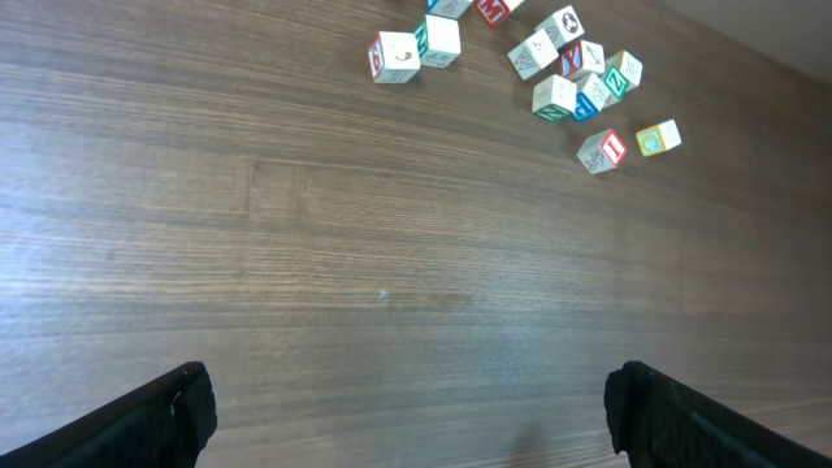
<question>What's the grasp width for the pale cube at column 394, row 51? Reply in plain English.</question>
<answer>Roughly 0.040 metres.</answer>
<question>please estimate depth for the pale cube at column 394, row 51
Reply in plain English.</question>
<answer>The pale cube at column 394, row 51 sits about 0.330 metres away.</answer>
